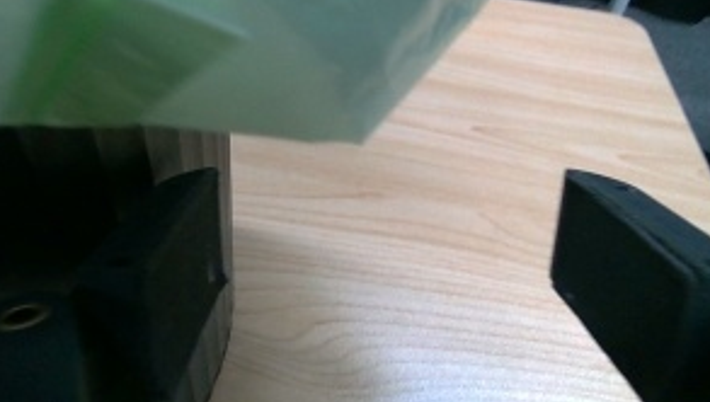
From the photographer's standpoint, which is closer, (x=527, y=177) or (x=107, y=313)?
(x=107, y=313)

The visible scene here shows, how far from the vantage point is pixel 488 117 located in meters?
0.28

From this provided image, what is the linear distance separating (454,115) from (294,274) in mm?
133

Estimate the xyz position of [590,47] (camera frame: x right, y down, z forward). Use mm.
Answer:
(157, -103, 350)

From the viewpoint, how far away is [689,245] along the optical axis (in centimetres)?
7.1

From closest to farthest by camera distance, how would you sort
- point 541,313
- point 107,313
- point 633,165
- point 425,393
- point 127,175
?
point 107,313, point 127,175, point 425,393, point 541,313, point 633,165

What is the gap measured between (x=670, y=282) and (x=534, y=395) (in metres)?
0.13

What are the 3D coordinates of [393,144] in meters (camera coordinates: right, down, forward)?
(0.019, -0.029, 0.264)

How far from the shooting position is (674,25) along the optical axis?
5.898ft

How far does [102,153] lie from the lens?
79mm

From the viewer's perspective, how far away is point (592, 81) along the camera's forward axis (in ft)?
1.05

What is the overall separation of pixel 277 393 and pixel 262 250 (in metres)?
0.06

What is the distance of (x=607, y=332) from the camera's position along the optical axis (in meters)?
0.09

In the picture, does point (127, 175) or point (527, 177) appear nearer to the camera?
point (127, 175)

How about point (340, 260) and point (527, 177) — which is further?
point (527, 177)

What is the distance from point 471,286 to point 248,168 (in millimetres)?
112

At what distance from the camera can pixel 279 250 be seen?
21.2cm

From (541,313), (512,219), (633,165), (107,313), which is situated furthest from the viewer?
(633,165)

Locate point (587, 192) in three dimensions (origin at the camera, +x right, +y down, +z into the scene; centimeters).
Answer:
(3.9, -0.1, 8.8)

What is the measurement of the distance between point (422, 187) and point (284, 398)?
11.3cm

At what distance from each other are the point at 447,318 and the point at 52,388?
0.16 m

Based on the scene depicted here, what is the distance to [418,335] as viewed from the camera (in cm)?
19.3

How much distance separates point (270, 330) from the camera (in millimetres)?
188
